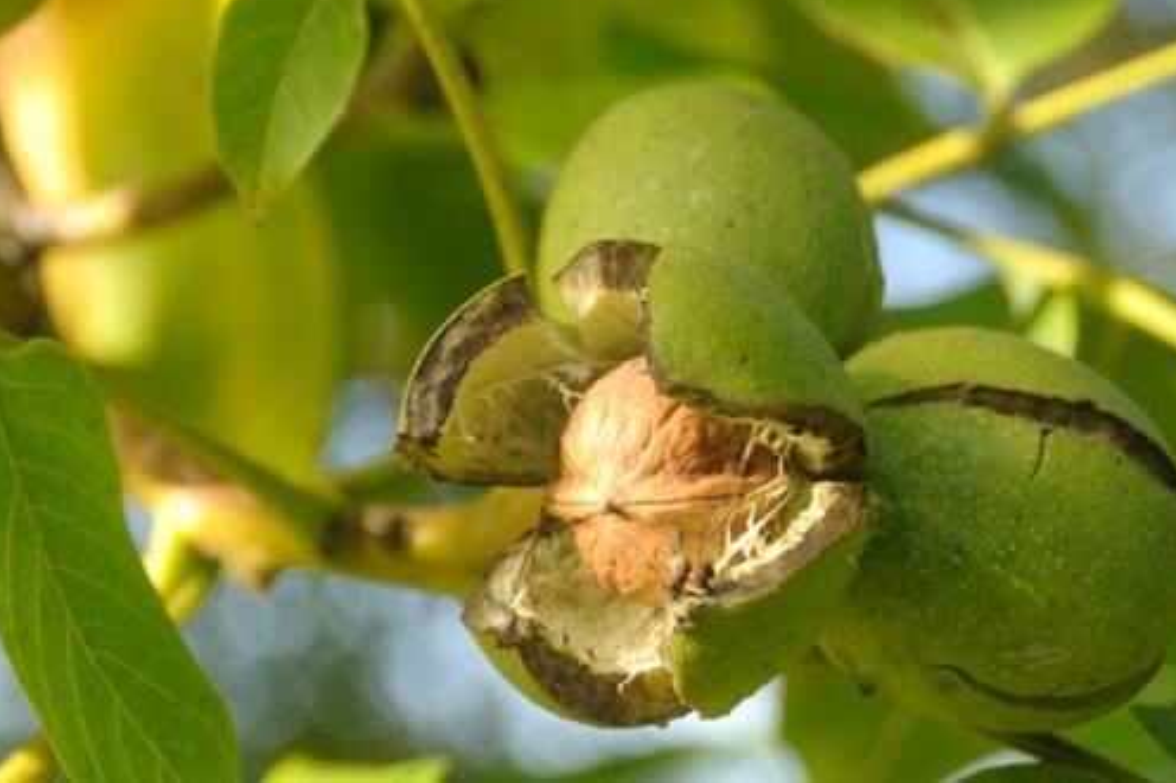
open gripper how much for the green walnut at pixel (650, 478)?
0.050 metres
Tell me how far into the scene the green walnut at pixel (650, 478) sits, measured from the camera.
0.462 metres
